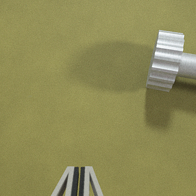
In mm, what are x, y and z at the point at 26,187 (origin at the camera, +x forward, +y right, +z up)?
(171, -60, -75)

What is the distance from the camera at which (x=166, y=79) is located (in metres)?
0.125

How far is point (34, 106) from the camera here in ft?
0.567

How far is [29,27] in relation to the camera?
0.176m

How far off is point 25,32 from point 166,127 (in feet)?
0.460

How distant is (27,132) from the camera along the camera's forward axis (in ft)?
0.568

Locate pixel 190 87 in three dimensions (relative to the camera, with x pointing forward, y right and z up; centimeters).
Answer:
(15.4, 6.8, 0.8)

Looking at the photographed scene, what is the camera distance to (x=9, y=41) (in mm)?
179

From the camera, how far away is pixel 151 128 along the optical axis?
157mm

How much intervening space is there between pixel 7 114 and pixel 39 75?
45mm

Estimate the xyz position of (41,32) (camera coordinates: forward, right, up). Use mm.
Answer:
(174, -48, 56)

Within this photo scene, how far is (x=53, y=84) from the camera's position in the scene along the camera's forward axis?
17.1 cm

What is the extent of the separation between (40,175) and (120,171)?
66mm

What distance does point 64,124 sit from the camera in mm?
168

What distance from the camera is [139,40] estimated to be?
0.161 m
